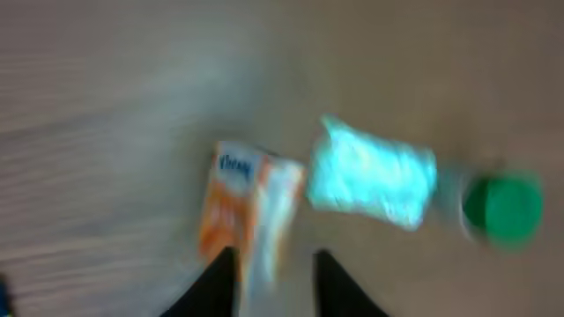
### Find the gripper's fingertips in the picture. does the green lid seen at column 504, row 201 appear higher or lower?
higher

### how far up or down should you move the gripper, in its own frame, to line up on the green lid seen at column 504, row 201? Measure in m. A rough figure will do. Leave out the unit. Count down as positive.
0.06

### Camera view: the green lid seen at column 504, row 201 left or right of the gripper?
right

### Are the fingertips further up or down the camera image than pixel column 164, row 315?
up

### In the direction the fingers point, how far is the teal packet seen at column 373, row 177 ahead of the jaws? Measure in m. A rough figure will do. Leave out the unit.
0.17

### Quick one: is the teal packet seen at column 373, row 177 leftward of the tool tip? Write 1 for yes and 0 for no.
0

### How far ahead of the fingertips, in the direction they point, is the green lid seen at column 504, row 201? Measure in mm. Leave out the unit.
131

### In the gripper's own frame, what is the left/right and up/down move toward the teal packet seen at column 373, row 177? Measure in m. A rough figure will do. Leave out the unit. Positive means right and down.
[0.09, 0.06]

